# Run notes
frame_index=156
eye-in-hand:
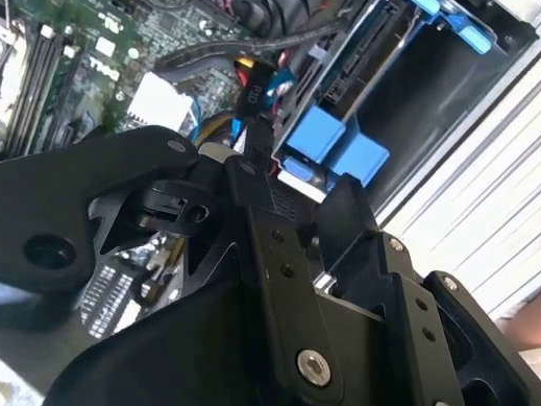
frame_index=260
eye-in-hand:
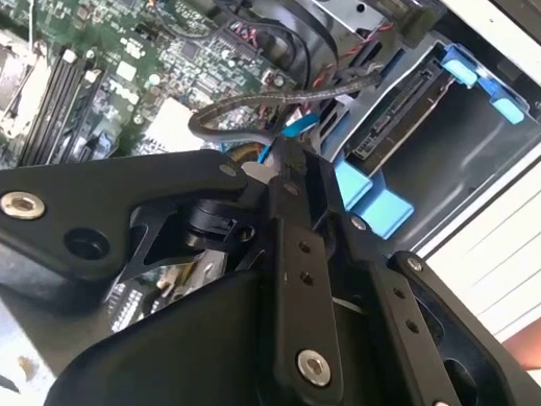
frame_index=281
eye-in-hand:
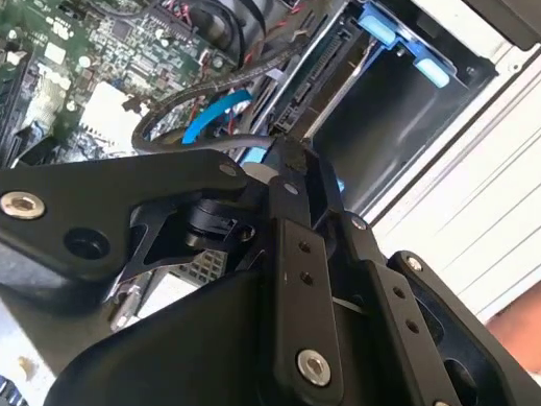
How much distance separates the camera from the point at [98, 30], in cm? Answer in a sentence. Relative to the camera, the point at [98, 30] sits at a depth of 30.4 cm.
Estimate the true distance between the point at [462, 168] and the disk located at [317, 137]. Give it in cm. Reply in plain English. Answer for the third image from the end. Straight-line distance, the point at [462, 168] to the disk located at [317, 137]: 23.6 cm.
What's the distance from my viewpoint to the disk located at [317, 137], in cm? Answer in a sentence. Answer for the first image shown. In camera coordinates, the disk located at [317, 137] has a depth of 21.8 cm.
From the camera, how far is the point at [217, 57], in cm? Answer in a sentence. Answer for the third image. The depth of the point at [217, 57] is 30.8 cm.
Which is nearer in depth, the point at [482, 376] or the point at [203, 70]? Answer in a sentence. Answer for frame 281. In the depth comparison of the point at [482, 376] and the point at [203, 70], the closer one is the point at [482, 376].
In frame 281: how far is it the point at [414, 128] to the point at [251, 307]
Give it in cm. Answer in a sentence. The estimated distance from the point at [251, 307] to the point at [414, 128] is 16.2 cm.
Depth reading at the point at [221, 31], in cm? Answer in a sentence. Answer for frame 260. The range from the camera to the point at [221, 31] is 30.8 cm.
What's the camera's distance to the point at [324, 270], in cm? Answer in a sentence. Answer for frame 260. As far as I can tell, the point at [324, 270] is 8.9 cm from the camera.
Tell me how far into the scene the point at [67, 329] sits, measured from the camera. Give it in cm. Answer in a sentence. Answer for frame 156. The point at [67, 329] lies at roughly 6.6 cm from the camera.
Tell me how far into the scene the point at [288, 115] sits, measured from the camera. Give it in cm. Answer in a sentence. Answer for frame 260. Looking through the camera, the point at [288, 115] is about 29.9 cm away.
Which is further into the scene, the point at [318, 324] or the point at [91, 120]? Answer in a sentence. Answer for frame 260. Between the point at [91, 120] and the point at [318, 324], the one that lies farther from the camera is the point at [91, 120].
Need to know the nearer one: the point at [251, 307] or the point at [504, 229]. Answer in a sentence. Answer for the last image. Out of the point at [251, 307] and the point at [504, 229], closest to the camera is the point at [251, 307].
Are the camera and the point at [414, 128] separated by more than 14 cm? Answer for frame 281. Yes
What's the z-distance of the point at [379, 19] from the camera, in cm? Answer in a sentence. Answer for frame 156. The point at [379, 19] sits 19.0 cm from the camera.
